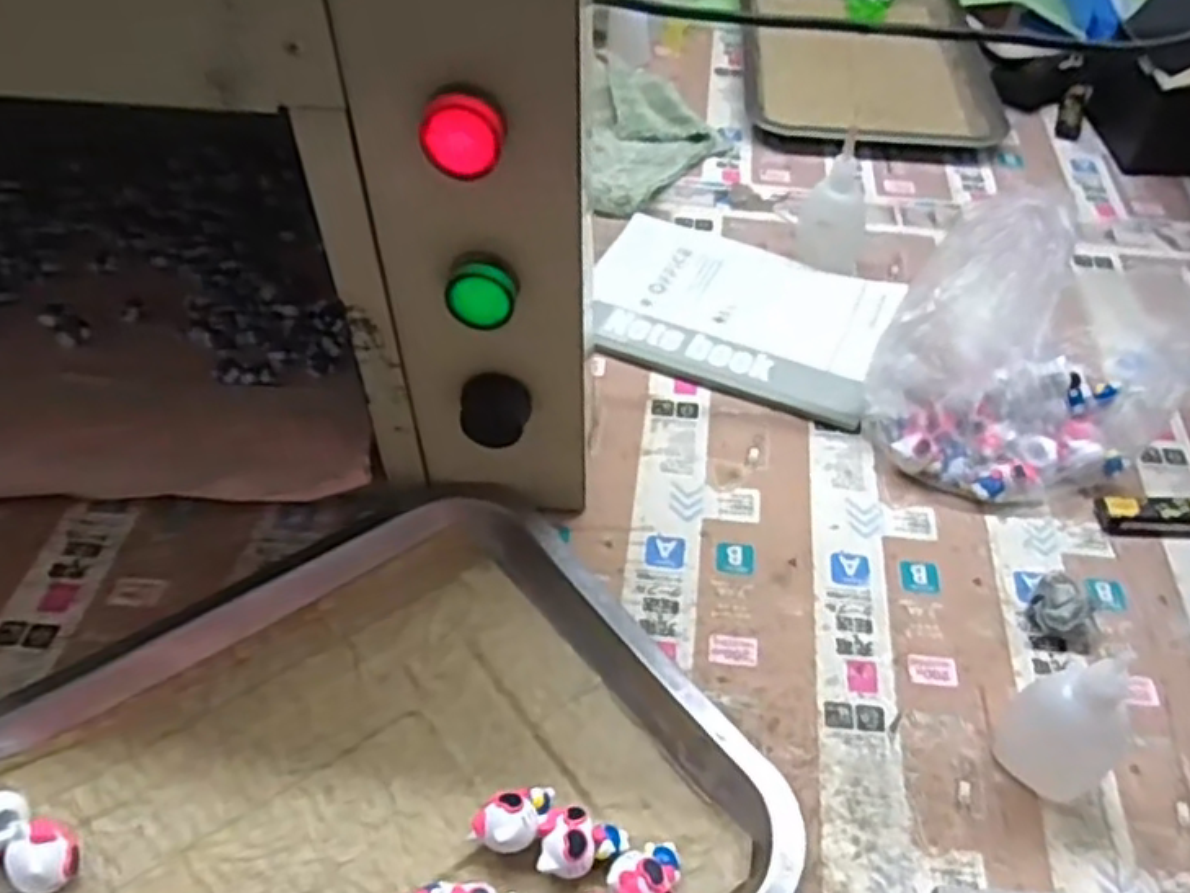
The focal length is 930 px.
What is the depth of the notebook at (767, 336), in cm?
59.6
